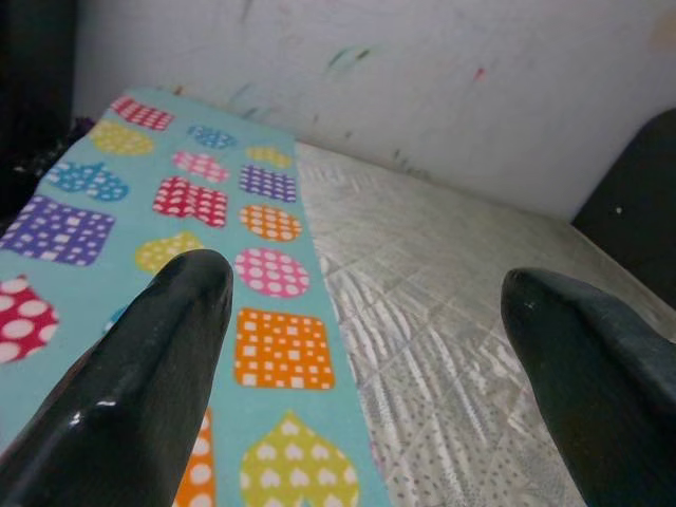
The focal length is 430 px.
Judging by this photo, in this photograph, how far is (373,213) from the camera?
110.2cm

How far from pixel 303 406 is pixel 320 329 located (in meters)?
0.15

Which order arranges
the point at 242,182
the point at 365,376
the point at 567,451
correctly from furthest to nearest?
the point at 242,182 → the point at 365,376 → the point at 567,451

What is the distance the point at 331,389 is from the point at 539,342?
51.2cm

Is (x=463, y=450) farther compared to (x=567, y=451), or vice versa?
(x=463, y=450)

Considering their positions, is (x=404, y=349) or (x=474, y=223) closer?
(x=404, y=349)

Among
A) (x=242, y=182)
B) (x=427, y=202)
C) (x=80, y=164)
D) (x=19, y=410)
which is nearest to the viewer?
(x=19, y=410)

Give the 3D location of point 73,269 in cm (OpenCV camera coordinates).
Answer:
(-35.8, 2.0, 57.5)

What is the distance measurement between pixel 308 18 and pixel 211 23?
0.869 ft

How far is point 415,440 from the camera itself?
55.4cm

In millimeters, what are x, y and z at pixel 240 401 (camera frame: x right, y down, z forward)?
(-119, 171, 504)

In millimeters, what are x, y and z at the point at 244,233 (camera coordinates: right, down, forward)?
(-181, -37, 798)

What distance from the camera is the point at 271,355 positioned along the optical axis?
583 mm

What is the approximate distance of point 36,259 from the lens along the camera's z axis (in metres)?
0.57

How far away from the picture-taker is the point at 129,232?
67.9cm

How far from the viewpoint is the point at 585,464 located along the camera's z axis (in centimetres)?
7.3

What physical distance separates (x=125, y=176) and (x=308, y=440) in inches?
23.26

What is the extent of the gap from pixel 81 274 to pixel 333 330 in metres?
0.36

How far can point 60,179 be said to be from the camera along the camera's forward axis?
717 millimetres

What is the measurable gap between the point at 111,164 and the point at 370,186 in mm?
680

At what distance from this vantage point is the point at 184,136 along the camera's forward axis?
3.369 feet

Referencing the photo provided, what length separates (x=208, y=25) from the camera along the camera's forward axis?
1.17 meters

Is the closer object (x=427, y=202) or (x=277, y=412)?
(x=277, y=412)
